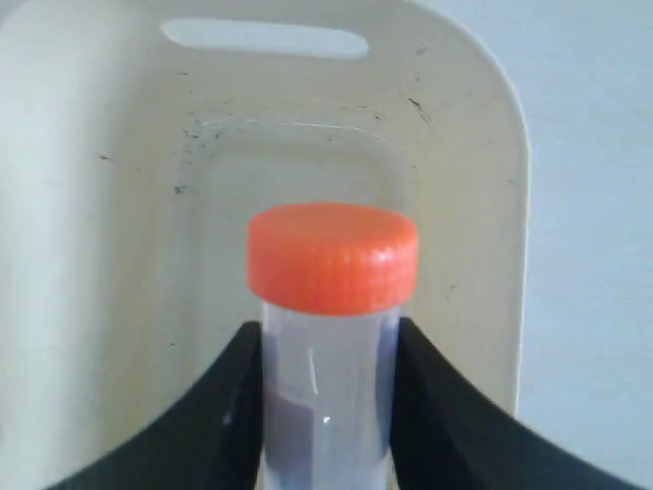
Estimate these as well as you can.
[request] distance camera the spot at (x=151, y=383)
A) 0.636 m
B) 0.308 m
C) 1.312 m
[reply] B
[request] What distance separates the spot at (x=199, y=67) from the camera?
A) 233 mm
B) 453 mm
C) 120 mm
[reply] A
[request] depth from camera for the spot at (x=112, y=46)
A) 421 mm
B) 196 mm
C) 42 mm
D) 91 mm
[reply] B
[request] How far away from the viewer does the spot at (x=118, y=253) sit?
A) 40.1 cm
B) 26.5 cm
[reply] B
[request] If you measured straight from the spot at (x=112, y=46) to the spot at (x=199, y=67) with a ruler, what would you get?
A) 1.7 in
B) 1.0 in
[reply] A
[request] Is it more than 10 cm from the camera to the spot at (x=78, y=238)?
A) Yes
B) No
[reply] A
